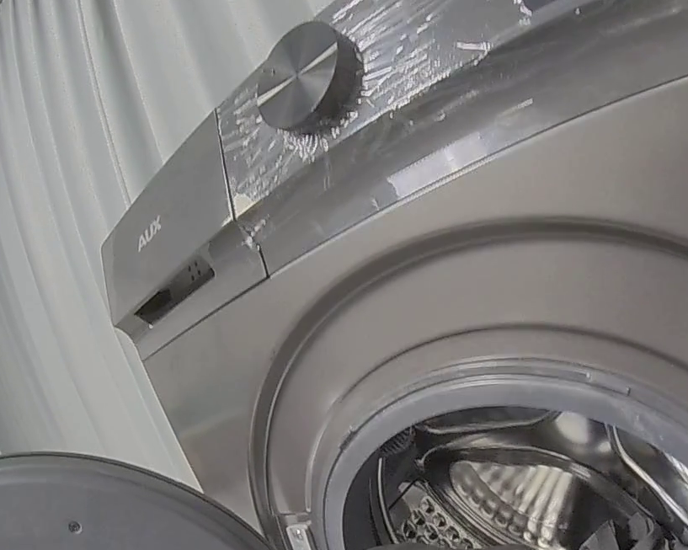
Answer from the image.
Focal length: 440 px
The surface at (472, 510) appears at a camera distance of 559 mm.
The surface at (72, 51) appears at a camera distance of 1405 mm.
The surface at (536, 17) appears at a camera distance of 166 mm.
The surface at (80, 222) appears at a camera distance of 1445 mm.
